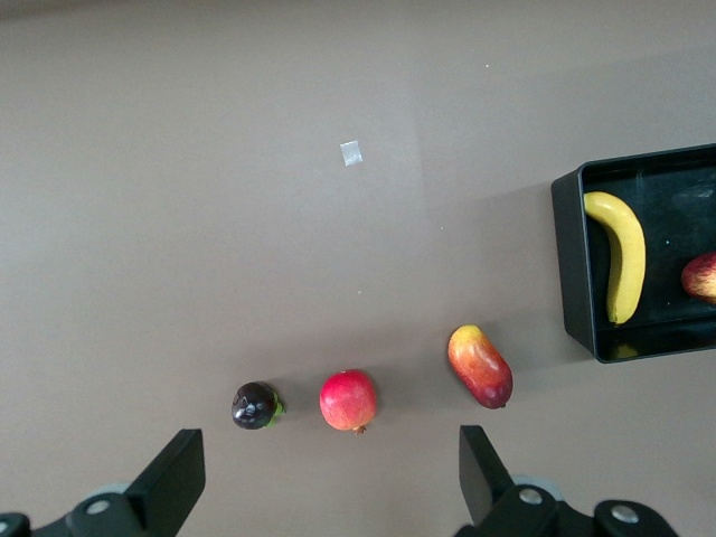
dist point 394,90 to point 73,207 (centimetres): 48
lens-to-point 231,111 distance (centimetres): 59
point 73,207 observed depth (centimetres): 61
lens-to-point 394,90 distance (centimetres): 58
